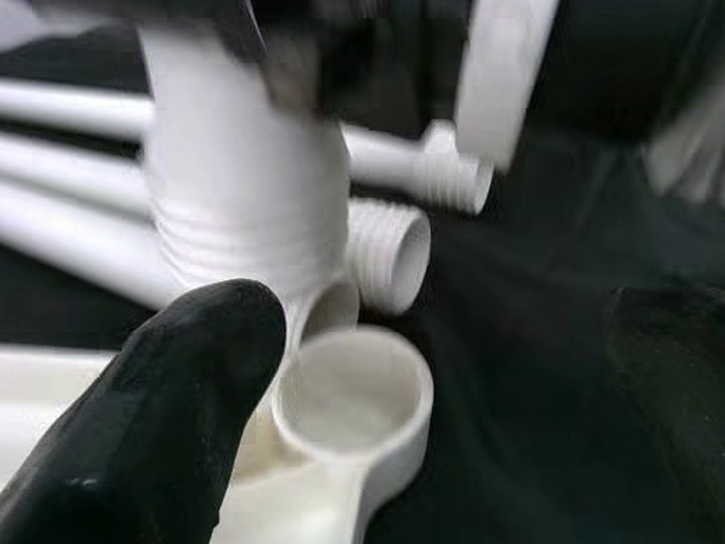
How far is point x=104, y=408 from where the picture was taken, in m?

~0.064 m

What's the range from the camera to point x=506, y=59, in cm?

~8.1 cm

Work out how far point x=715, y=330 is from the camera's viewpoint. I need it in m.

~0.071 m

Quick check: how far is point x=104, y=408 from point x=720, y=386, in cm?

~7.2 cm

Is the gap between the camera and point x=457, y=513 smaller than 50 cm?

yes

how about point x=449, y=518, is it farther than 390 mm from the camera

no

